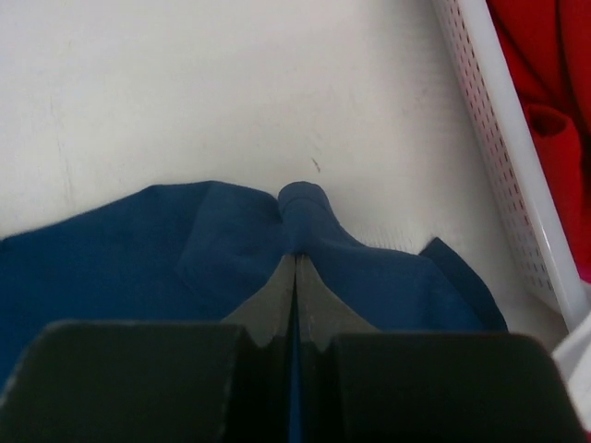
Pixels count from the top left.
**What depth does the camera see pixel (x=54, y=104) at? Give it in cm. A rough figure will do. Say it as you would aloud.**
Thirty-two centimetres.

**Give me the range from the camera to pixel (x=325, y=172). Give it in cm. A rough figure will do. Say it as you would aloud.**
Thirty centimetres.

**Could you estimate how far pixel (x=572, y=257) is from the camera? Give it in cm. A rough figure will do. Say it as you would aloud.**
Nineteen centimetres.

